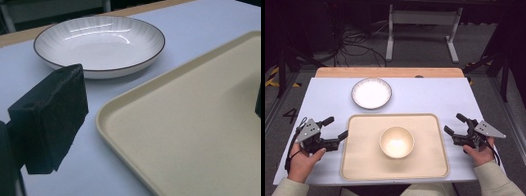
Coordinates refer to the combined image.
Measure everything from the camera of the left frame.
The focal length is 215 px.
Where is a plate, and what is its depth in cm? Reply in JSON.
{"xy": [101, 45], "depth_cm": 34.7}
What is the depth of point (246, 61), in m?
0.34
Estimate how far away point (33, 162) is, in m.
0.07
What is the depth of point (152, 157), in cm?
18.6
